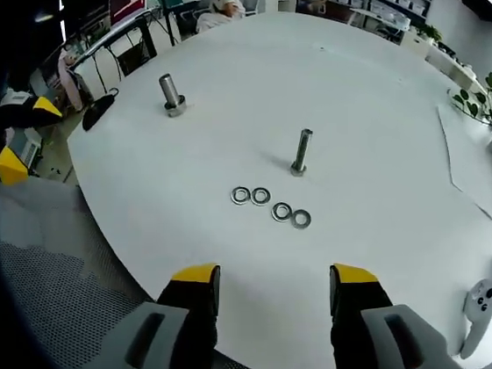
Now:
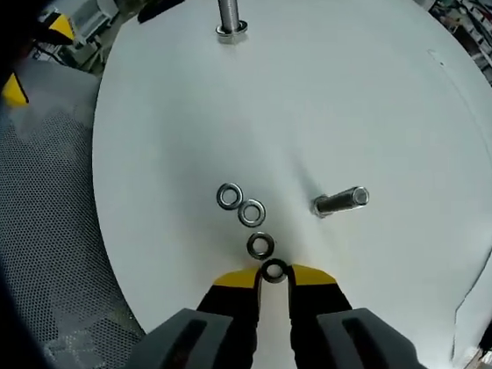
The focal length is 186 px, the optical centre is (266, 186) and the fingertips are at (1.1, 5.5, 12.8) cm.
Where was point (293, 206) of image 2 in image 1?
[281, 178]
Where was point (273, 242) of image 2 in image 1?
[285, 204]
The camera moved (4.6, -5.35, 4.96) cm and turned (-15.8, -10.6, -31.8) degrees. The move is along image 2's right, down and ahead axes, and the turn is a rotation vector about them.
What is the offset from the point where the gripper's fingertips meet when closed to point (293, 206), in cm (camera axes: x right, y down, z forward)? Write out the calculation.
Match in image 1: (281, 178)
Lens distortion: small
Without the rotation = (281, 178) rotated by (15.8, 10.6, 31.8) degrees = (333, 146)
Parallax in y = 146 − 206 = -60 px
Pixels from centre = 146 − 186 = -40 px
Depth = (focal length × move down − pixels from centre × move ahead) ÷ parallax = (186 × (-5.35) − (-40) × 4.96) ÷ (-60) = (-995.1 − (-198.4)) ÷ (-60) = -796.7 ÷ (-60) = 13.3 cm
Right of the camera = (x − centre x) × depth ÷ focal length = (293 − 266) × 13.3 ÷ 186 = 1.9 cm
Down from the camera = (y − centre y) × depth ÷ focal length = (206 − 186) × 13.3 ÷ 186 = 1.4 cm
Offset = (right, down, depth) − fingertips = (1.9, 1.4, 13.3) − (1.1, 5.5, 12.8) = (0.8, -4.1, 0.5) cm
Between the fingers? no
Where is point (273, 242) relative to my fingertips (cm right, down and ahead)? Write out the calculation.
Match in image 1: (285, 204)
Lens distortion: small
Without the rotation = (285, 204) rotated by (15.8, 10.6, 31.8) degrees = (321, 172)
Parallax in y = 172 − 242 = -70 px
Pixels from centre = 172 − 186 = -14 px
Depth = (focal length × move down − pixels from centre × move ahead) ÷ parallax = (186 × (-5.35) − (-14) × 4.96) ÷ (-70) = (-995.1 − (-69.44)) ÷ (-70) = -925.66 ÷ (-70) = 13.2 cm
Right of the camera = (x − centre x) × depth ÷ focal length = (273 − 266) × 13.2 ÷ 186 = 0.5 cm
Down from the camera = (y − centre y) × depth ÷ focal length = (242 − 186) × 13.2 ÷ 186 = 4.0 cm
Offset = (right, down, depth) − fingertips = (0.5, 4.0, 13.2) − (1.1, 5.5, 12.8) = (-0.6, -1.5, 0.4) cm
Between the fingers? maybe
